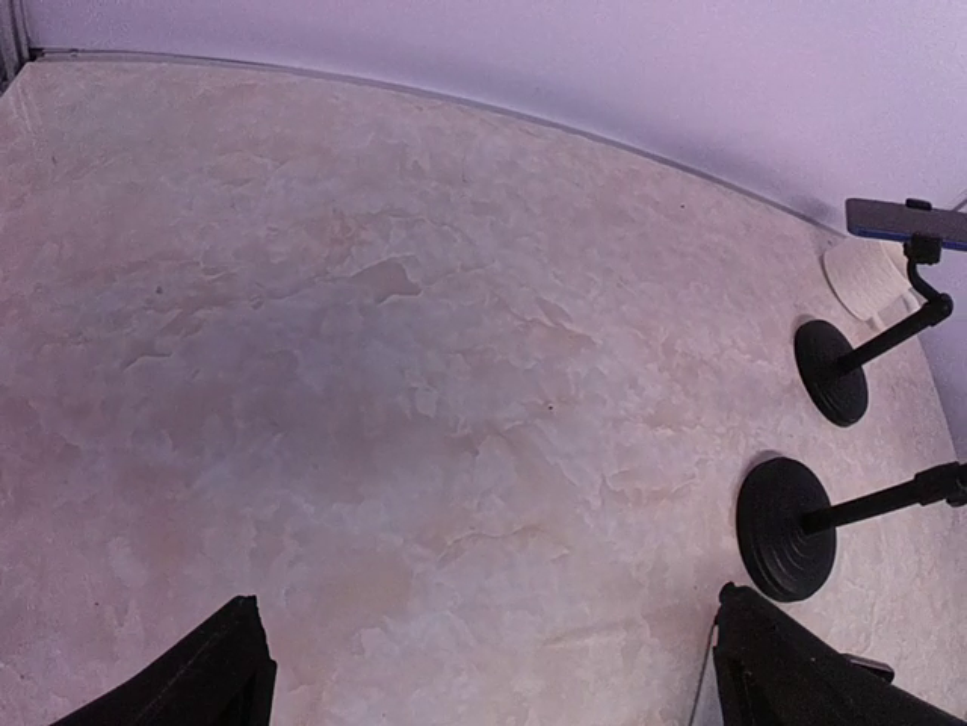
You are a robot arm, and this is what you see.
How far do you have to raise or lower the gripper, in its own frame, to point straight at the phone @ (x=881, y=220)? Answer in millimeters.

Up 43 mm.

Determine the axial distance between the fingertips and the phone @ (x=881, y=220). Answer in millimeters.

289 mm.

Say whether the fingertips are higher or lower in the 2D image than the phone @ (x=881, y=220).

Lower.

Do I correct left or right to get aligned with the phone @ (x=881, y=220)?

Right.

